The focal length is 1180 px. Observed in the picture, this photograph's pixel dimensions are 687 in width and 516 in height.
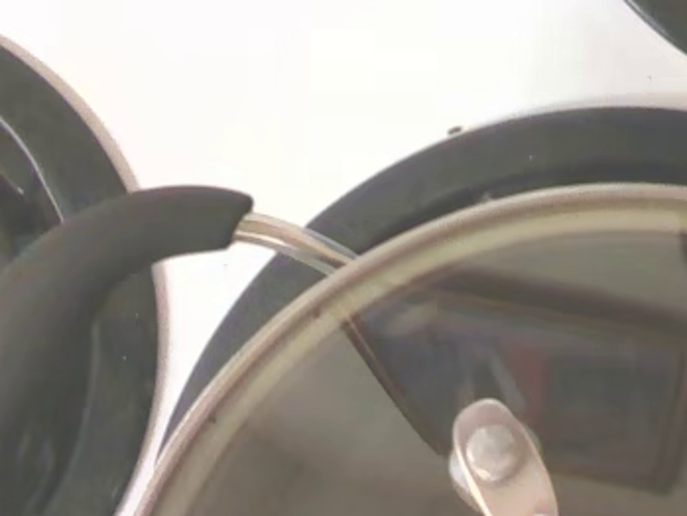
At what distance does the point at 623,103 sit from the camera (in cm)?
31.5

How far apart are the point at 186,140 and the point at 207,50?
26mm

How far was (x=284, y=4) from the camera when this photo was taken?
1.072 feet

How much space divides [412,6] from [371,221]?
6.1cm

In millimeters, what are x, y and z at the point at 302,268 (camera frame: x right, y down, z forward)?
(-11, 3, 314)

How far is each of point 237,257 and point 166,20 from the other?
68mm

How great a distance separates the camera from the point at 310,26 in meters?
0.326

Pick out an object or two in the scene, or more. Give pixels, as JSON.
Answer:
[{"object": "pot", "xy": [32, 351]}, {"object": "lid", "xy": [634, 426]}]

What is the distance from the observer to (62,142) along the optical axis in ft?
1.067

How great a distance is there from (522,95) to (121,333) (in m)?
0.125

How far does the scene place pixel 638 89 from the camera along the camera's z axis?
1.033 ft

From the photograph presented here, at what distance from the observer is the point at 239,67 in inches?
12.88

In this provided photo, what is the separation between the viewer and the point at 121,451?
319 mm

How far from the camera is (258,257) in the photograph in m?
0.324

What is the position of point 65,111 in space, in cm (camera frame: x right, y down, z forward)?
(-7.4, -3.9, 32.7)
